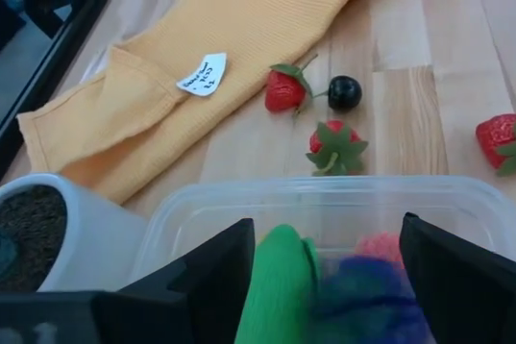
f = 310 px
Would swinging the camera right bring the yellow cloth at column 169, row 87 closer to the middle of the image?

No.

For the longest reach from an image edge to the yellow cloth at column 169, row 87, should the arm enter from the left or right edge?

Right.

